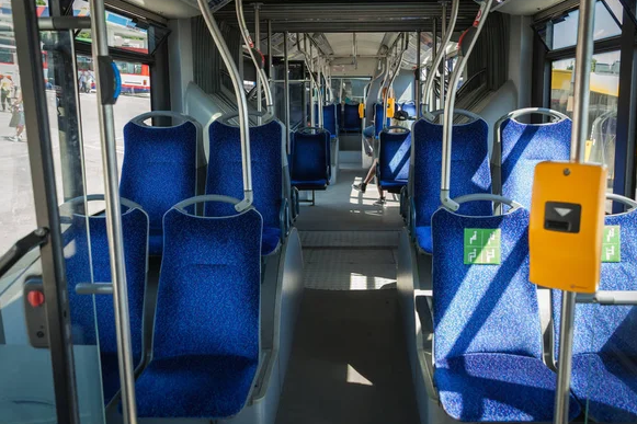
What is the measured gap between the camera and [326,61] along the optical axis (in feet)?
46.2

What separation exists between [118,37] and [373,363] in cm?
265

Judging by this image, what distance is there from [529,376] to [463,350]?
0.89 feet

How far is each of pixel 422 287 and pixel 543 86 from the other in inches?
93.5

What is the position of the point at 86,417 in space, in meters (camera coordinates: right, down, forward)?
(-0.54, 0.48, 1.42)

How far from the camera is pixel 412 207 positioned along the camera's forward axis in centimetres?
364

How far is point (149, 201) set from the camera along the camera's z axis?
3798 mm

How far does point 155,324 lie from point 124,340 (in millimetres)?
1132

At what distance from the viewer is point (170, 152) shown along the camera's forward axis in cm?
379

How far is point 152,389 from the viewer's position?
2169 millimetres

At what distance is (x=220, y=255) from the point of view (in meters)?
2.48

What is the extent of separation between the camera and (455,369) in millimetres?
2248

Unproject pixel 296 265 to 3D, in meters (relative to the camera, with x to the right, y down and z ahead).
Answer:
(-0.14, 0.33, 3.74)

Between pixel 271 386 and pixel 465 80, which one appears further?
pixel 465 80

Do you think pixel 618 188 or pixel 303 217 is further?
pixel 303 217

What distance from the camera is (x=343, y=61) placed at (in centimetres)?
1464

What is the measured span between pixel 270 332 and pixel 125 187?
1458 mm

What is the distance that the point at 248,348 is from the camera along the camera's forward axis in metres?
2.45

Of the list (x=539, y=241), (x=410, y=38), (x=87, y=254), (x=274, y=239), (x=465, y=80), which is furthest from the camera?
(x=410, y=38)

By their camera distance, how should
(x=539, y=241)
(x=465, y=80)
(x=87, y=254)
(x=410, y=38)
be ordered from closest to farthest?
(x=539, y=241) < (x=87, y=254) < (x=465, y=80) < (x=410, y=38)

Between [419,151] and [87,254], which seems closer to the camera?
[87,254]

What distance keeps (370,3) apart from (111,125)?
4262 mm

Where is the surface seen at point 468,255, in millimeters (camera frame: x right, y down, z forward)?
(584, 171, 2357)
